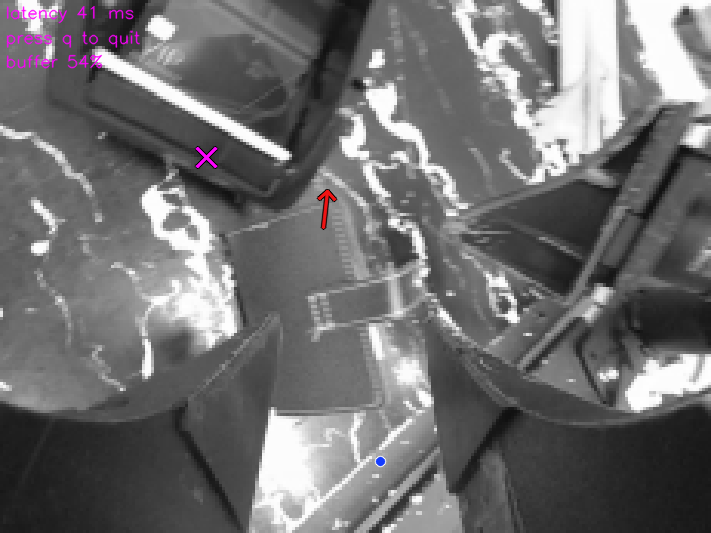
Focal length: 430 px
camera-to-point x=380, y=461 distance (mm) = 277
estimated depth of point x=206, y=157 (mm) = 210
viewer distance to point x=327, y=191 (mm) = 279
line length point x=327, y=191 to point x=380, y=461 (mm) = 177
